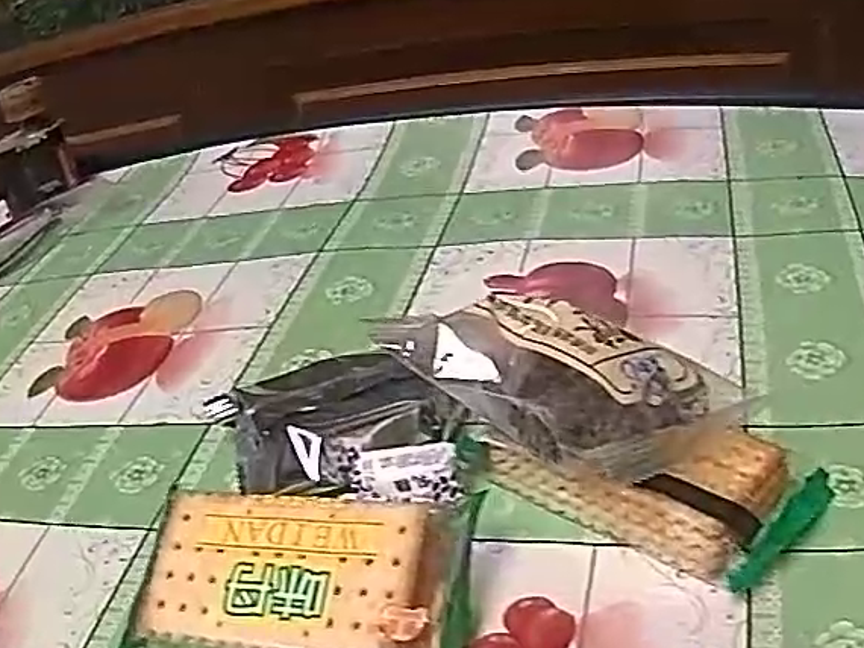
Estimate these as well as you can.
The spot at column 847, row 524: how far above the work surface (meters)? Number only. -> 0.000
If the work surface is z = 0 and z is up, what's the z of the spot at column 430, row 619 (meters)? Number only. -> 0.020
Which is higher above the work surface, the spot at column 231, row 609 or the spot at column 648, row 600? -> spot at column 231, row 609
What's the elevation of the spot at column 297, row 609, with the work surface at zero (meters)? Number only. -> 0.021
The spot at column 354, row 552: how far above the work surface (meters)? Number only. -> 0.028
